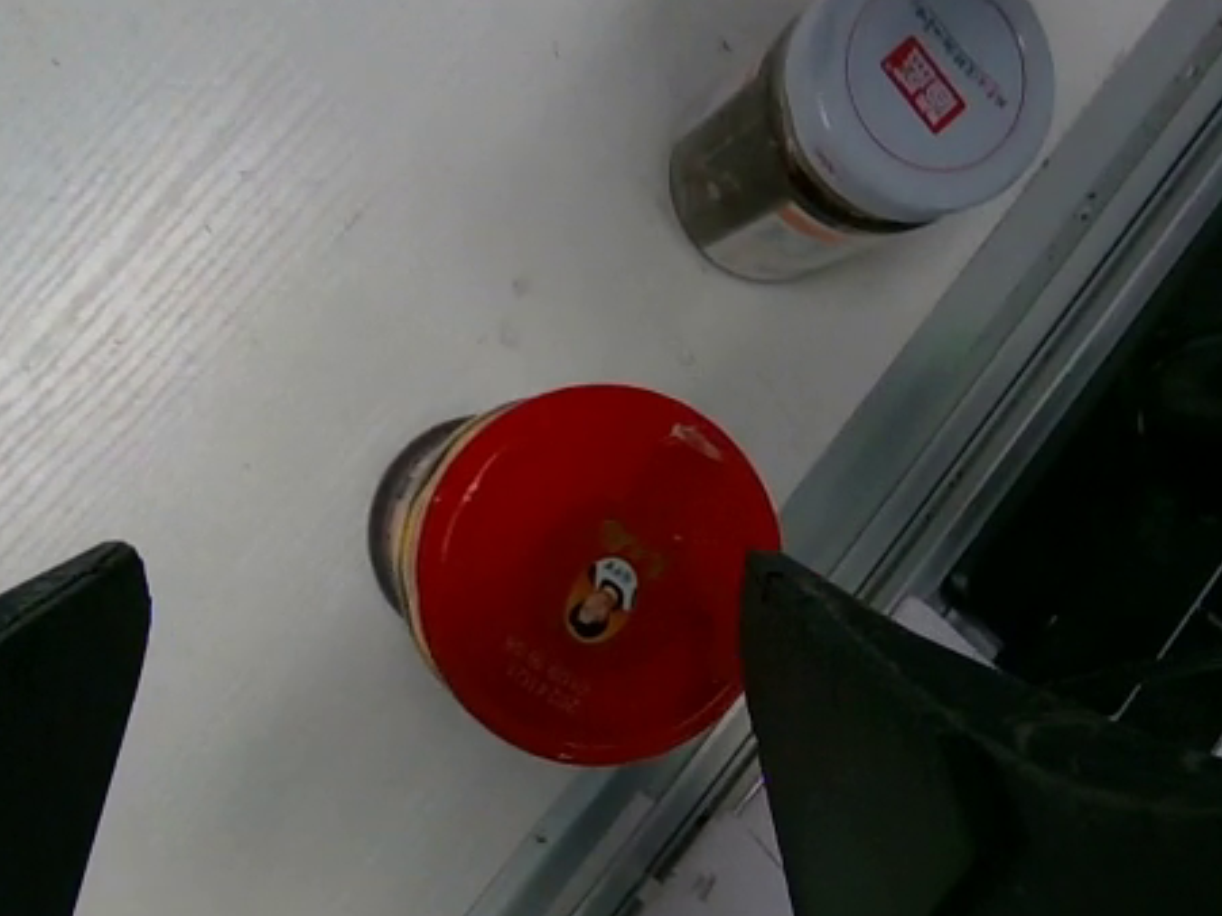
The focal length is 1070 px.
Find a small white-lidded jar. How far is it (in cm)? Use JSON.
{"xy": [903, 101], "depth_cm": 23.5}
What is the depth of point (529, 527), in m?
0.18
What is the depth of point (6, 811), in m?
0.11
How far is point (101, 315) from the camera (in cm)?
29.6
